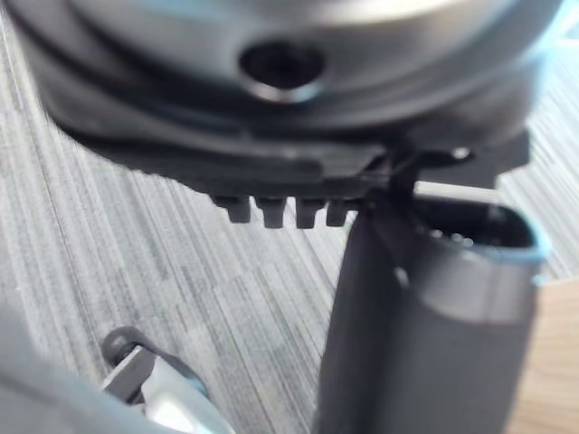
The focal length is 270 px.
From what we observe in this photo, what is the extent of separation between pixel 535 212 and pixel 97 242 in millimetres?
1110

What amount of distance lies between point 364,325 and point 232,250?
1.643ft

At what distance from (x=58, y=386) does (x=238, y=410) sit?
40.4cm

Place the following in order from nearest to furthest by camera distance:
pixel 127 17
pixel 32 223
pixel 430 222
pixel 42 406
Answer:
1. pixel 127 17
2. pixel 430 222
3. pixel 42 406
4. pixel 32 223

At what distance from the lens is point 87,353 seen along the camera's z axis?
16.86 inches

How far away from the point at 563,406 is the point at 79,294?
648 millimetres

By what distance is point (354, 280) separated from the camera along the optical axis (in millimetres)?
61

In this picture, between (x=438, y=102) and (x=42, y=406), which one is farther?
(x=42, y=406)

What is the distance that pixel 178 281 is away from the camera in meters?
0.491

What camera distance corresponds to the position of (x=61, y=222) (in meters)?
0.470

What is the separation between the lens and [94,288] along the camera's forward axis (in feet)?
1.499

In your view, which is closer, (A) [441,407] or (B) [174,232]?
(A) [441,407]

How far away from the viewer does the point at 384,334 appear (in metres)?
0.051

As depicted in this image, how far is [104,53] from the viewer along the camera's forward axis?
4.0cm

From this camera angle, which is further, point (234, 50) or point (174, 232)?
point (174, 232)

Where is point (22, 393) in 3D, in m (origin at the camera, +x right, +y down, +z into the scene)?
(-0.119, 0.068, 0.112)

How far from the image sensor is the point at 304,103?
0.044m

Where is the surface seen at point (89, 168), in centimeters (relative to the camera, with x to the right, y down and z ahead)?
(-39.3, -12.0, 50.2)

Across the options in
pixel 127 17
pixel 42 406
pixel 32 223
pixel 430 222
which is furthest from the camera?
pixel 32 223

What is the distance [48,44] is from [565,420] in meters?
0.404

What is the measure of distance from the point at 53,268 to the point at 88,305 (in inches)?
3.32

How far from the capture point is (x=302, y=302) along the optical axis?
545mm

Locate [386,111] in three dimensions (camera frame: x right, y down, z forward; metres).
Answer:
(0.014, -0.020, 0.045)
